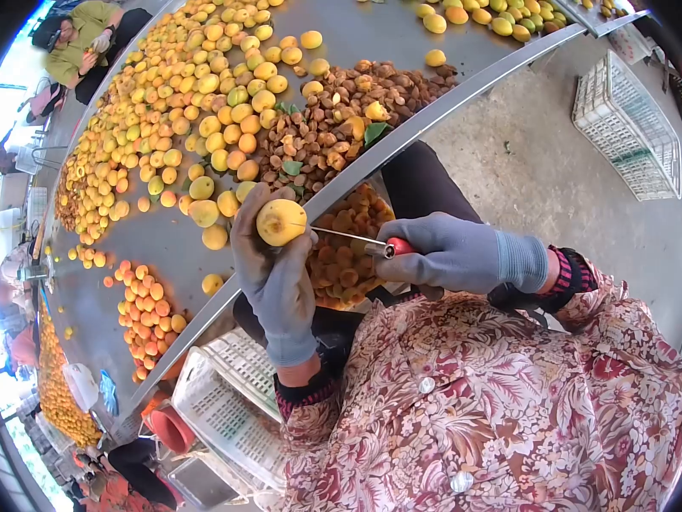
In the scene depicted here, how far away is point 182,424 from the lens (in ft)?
2.331

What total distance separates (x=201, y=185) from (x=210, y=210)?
0.073m

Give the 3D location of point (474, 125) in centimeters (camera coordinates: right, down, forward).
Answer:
(42.8, -43.3, 69.9)

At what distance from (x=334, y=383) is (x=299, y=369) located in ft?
0.201

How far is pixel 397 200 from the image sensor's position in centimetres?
41.4

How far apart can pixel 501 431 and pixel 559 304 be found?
139mm

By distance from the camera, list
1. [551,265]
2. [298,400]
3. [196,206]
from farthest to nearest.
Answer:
[196,206], [298,400], [551,265]

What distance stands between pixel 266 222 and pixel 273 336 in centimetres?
10.6

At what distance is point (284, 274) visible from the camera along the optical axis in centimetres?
20.7

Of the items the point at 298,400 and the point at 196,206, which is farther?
the point at 196,206

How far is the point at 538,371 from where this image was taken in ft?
0.431

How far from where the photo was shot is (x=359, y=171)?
0.341 metres

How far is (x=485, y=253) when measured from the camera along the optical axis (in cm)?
16.9

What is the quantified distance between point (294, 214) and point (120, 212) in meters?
0.607

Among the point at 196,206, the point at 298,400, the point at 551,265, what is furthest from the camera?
the point at 196,206

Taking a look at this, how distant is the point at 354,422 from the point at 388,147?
328mm

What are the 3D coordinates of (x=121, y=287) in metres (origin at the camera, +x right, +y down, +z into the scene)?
(-0.637, 0.077, 0.559)

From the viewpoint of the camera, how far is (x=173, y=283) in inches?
19.70

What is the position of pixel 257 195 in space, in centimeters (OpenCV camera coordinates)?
(-7.1, -5.2, 21.1)

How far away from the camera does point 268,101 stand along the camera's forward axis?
391 millimetres

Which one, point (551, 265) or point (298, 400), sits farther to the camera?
point (298, 400)

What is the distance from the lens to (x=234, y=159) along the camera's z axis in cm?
41.0
